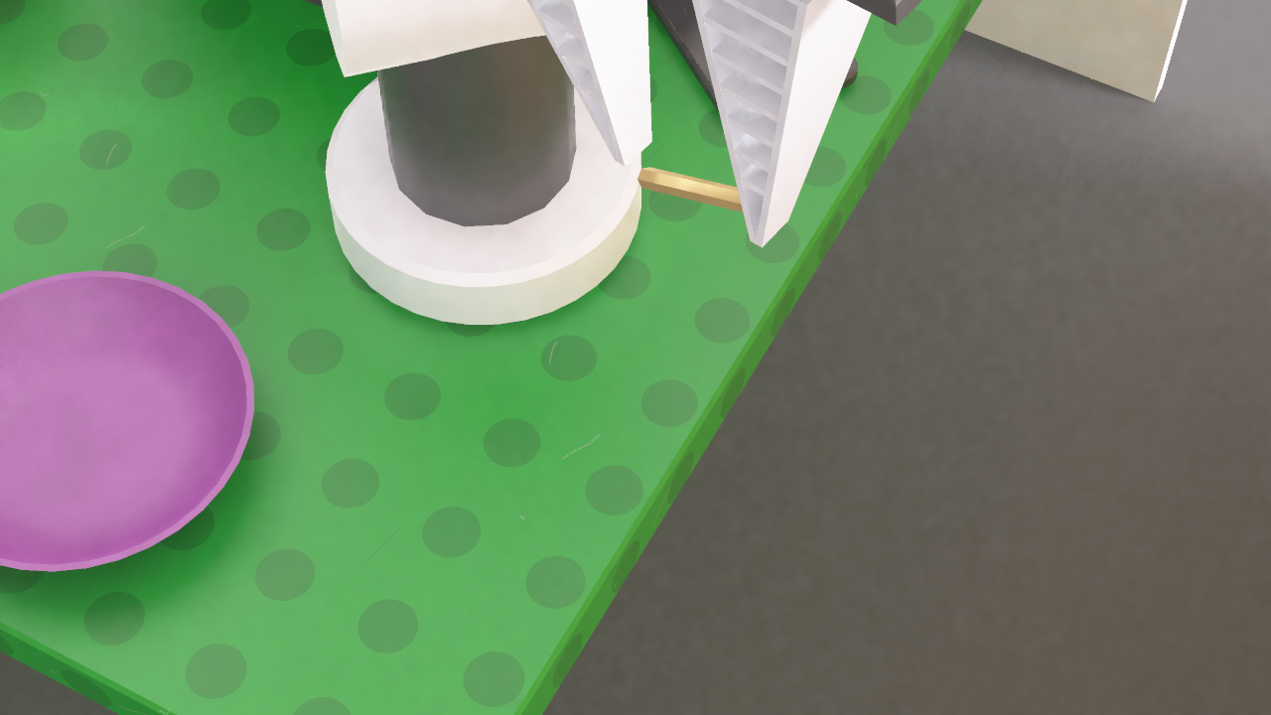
Q: Which sits in front relative to the camera, the bowl at pixel 112,416 or point 846,6?
A: point 846,6
Q: Please identify which of point 1132,164 and point 33,598 is nearest the camera.
A: point 33,598
Q: How far is point 565,179 from where the picture was taken? I need it in cm.
A: 94.4 centimeters
Q: Quick one: point 859,432 or point 650,34, which is farther out from the camera?
A: point 859,432
Q: Tell me the distance from the viewpoint to point 469,277. I need it in cm.
A: 92.0 centimeters
Q: Calculate the distance from point 33,598 to the bowl at pixel 112,416. I need it in cm.
A: 8.5 centimeters
